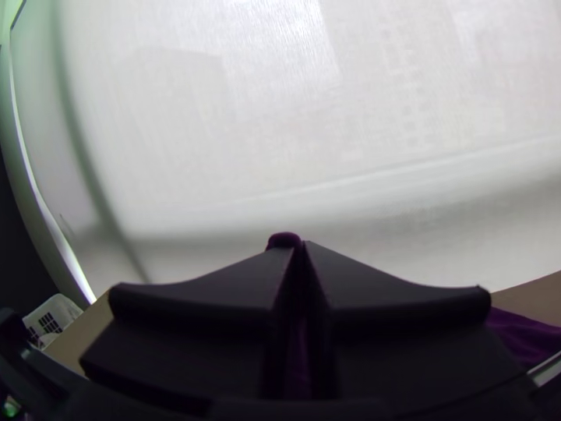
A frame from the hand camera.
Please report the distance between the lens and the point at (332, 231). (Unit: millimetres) Approx. 465 mm.
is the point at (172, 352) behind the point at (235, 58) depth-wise No.
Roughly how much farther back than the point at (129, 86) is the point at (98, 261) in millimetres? Approx. 347 mm.
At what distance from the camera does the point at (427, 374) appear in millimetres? Approx. 30 mm.
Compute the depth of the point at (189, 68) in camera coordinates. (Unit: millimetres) Approx. 407 mm.
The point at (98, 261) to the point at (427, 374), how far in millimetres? Approx. 1056 mm.
